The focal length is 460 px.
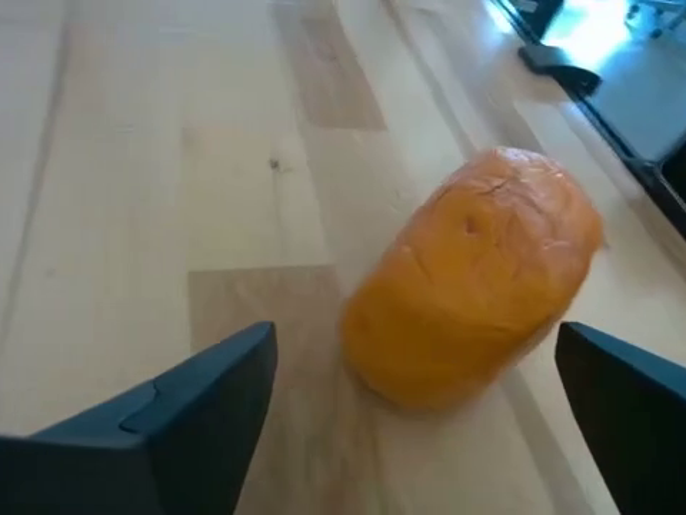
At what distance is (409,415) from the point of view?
0.427 ft

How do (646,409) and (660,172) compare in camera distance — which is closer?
(646,409)

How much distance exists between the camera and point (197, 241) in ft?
0.497

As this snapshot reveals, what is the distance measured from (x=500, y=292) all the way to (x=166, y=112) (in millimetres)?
150

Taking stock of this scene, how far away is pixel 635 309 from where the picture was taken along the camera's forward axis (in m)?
0.178

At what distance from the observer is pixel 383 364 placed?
0.114 metres

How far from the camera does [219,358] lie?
0.084 meters

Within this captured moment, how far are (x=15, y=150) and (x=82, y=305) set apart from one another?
0.213 feet

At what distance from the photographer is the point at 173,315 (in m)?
0.134

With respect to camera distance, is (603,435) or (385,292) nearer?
(603,435)

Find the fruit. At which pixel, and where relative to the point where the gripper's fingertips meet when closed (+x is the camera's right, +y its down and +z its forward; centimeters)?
(473, 279), offset (0.9, -1.5, -0.9)

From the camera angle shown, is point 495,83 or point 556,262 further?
point 495,83

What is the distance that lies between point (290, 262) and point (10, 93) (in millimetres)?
118

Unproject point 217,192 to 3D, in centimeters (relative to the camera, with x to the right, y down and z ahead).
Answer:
(-4.3, -2.3, 16.7)

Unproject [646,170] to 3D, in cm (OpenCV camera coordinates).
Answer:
(16.6, -4.8, 24.0)

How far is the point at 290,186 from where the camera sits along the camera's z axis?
6.94 inches

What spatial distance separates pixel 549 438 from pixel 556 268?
6.6cm

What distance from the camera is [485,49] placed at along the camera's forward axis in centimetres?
29.6
